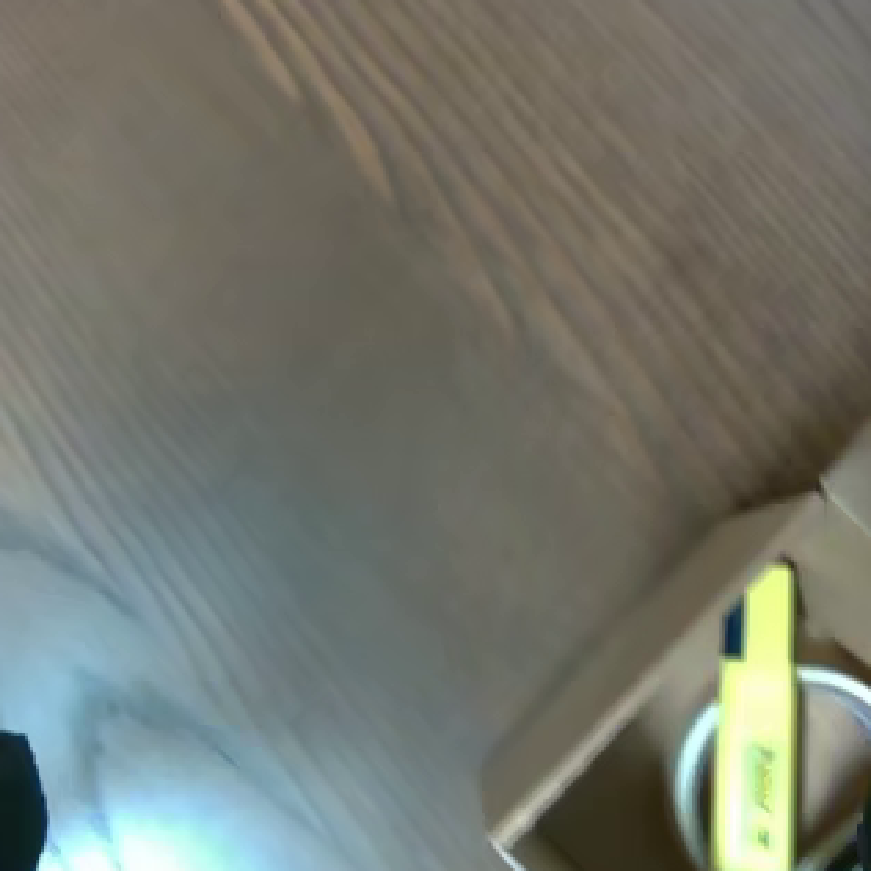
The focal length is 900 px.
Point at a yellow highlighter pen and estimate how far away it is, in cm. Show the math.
Location: (753, 745)
Edges: (718, 740), (795, 740)
Apparent size = 795 - 718 = 77 px
True size: about 2.5 cm
Depth = focal length * true size / apparent size = 900 * 2.5 / 77 = 29.2 cm
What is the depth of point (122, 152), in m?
0.369
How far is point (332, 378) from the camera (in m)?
0.356
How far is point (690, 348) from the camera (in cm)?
35.7
